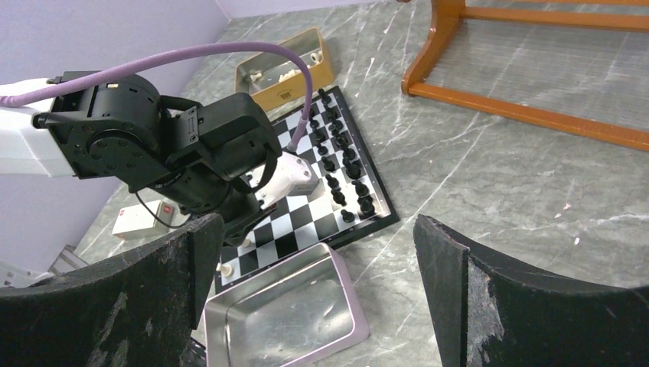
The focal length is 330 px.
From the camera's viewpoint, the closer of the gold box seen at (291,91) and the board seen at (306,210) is the board.
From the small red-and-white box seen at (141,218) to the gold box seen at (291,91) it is fourteen inches.
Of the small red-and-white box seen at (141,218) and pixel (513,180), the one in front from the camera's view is pixel (513,180).
